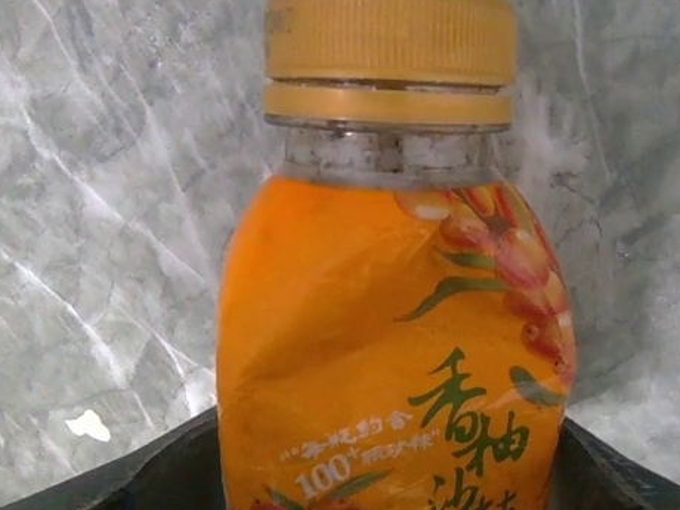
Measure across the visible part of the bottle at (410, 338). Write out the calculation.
True span ≈ 5.7 cm
Opposite edges: (219, 338), (572, 338)
Span in pixels = 572 - 219 = 353 px
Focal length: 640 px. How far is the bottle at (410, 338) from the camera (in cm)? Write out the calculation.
Distance from the camera = focal length × true span / span in pixels = 640 × 5.7 / 353 = 10.3 cm
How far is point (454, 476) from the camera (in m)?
0.103
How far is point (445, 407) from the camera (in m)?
0.100
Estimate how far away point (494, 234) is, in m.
0.096
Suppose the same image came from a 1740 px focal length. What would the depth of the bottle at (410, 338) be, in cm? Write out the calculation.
Distance from the camera = focal length × true span / span in pixels = 1740 × 5.7 / 353 = 28.1 cm
